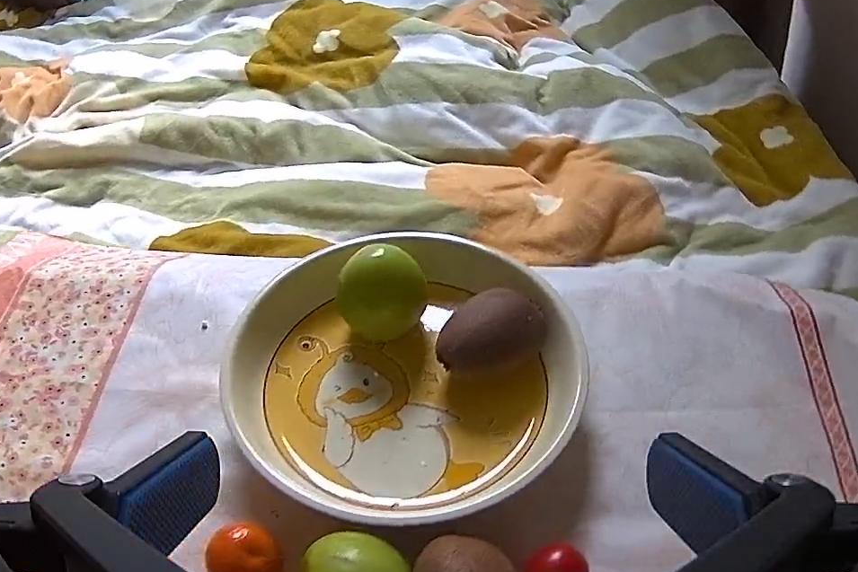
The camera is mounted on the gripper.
If a cursor moved straight across the picture from right to left, would it pass the kiwi at pixel (x=499, y=325) before the small orange at pixel (x=240, y=557)? Yes.
Drawing a vertical line through the small orange at pixel (x=240, y=557), how many of the kiwi at pixel (x=499, y=325) and the small orange at pixel (x=240, y=557) lie strictly to its right in the picture: none or one? One.
